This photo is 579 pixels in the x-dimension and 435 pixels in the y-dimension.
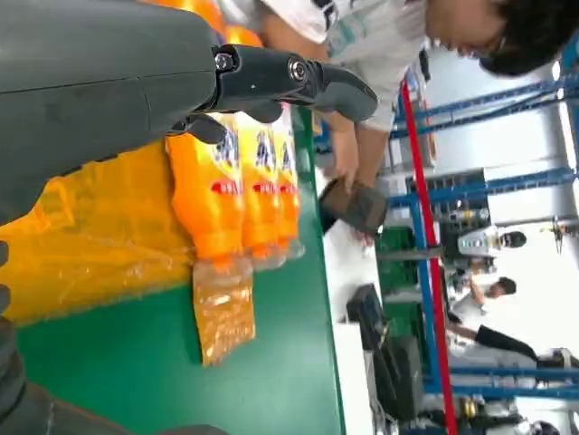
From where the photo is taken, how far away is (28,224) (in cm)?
26.2

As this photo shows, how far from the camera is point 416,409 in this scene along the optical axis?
1.146 m

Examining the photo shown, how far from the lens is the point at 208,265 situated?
43.2 centimetres

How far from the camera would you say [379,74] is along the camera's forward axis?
89.2cm

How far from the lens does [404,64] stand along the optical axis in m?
0.868

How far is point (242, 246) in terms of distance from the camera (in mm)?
439

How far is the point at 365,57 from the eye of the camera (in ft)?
2.815

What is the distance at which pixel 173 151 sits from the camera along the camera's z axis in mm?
378
